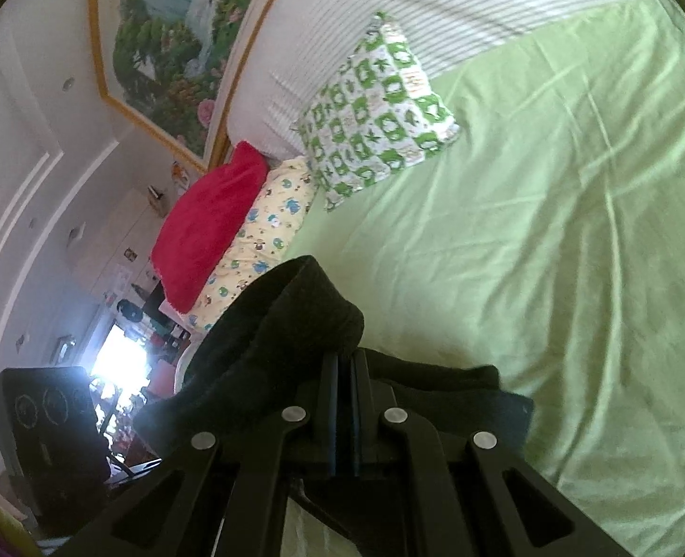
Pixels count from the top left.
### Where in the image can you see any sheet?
(556,254)

